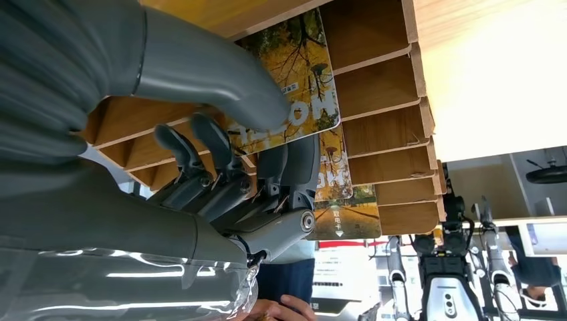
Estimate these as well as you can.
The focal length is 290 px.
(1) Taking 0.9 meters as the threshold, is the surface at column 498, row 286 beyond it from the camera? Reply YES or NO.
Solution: YES
